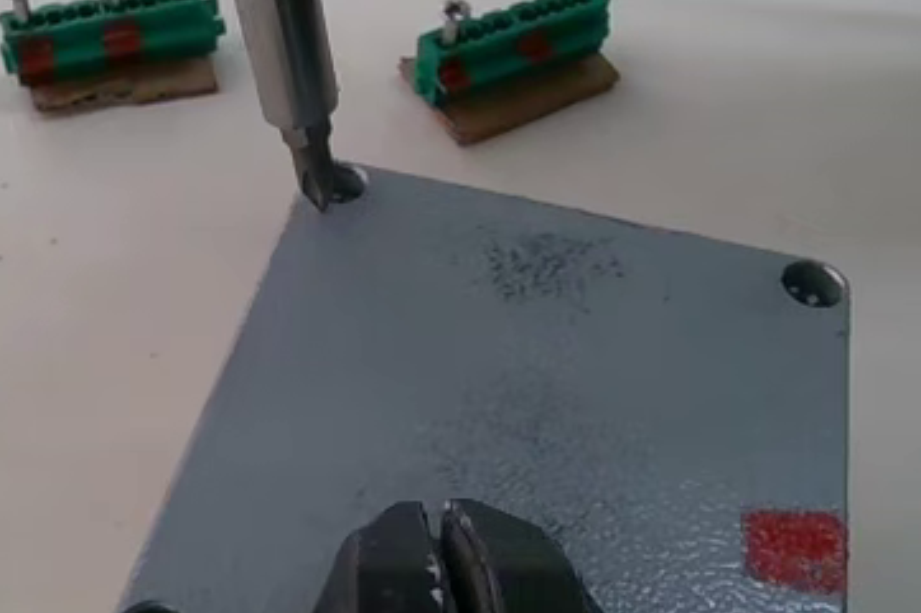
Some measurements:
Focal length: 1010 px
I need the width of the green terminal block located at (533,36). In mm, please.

about 14 mm

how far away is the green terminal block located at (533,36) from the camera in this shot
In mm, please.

about 210 mm

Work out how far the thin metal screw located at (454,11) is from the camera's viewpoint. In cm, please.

about 20.1 cm

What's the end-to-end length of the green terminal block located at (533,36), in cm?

about 4.5 cm

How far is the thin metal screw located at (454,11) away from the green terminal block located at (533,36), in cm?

about 2.0 cm

